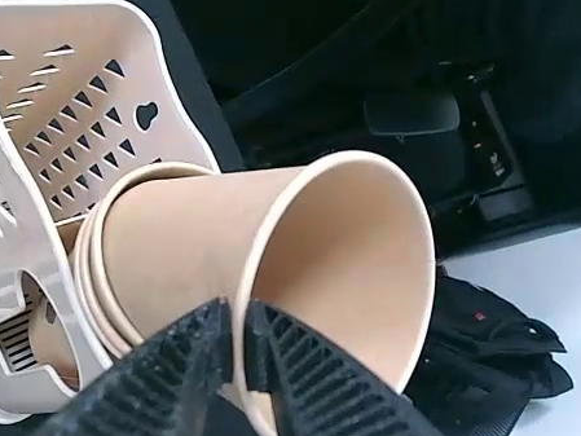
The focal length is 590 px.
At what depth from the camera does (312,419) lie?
94 mm

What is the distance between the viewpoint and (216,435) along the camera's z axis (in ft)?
1.271

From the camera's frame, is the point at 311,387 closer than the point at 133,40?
Yes

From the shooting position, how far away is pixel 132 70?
26.3cm

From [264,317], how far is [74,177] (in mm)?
231

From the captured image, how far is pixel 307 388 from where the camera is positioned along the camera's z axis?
0.332 feet

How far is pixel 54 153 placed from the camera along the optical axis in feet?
1.051

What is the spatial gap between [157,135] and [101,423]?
0.635ft

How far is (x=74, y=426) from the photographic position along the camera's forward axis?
0.089 m

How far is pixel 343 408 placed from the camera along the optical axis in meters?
0.097

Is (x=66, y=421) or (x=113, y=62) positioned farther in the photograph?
(x=113, y=62)

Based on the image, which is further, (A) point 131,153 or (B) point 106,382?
(A) point 131,153

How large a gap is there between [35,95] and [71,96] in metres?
0.018

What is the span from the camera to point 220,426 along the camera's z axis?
39.2 centimetres

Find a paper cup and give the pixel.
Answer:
(325,251)

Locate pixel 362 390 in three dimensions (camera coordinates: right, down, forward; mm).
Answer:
(12, 29, 100)

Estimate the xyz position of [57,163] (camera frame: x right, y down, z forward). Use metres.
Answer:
(-0.130, -0.030, 0.326)
